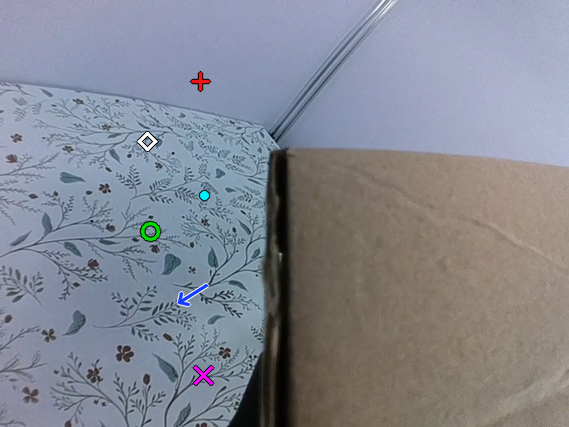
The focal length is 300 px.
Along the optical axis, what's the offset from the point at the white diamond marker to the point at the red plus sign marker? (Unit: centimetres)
13.1 cm
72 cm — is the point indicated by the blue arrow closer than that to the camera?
yes
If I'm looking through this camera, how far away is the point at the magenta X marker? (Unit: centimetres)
25.3 cm
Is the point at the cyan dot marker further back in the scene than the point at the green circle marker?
yes
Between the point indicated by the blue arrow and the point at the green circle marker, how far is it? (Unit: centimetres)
9.3 cm
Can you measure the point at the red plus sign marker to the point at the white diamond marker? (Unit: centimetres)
20.9 cm
